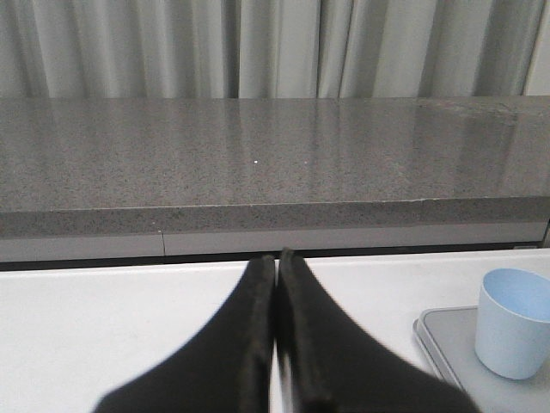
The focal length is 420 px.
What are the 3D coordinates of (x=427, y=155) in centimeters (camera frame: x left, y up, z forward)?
(-27.4, 5.8, 76.4)

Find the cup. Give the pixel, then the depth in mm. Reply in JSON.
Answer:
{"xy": [514, 323], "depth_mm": 364}

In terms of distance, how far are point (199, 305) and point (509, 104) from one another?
99.4 cm

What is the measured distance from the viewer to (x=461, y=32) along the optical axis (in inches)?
45.53

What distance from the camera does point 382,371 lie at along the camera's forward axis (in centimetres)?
6.4

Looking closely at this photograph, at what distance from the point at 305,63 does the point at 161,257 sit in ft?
2.314

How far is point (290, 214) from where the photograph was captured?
1.958 ft

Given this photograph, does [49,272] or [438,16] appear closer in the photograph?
[49,272]

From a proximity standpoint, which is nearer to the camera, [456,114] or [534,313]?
[534,313]

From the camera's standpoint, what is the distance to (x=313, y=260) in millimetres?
633

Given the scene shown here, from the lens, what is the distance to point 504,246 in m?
0.673

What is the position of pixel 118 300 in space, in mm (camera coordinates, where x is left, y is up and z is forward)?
(203, -146, 548)

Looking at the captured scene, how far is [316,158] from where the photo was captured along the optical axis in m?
0.743

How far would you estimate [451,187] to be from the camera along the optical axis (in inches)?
25.31

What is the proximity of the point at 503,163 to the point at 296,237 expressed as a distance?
396 millimetres

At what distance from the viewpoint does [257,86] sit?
115.8 cm

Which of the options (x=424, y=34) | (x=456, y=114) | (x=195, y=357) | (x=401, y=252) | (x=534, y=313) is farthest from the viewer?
(x=424, y=34)

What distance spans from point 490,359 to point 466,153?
18.14 inches
